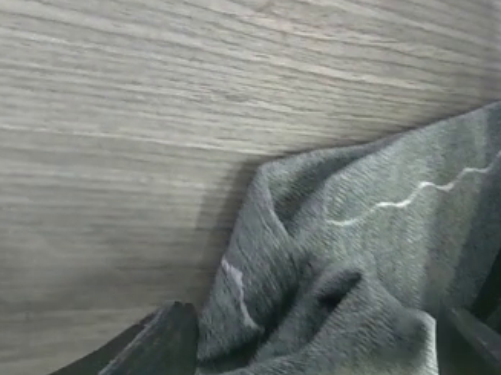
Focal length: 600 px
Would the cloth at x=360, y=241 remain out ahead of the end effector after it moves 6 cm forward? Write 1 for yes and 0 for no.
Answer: 0
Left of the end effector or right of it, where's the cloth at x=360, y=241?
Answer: right
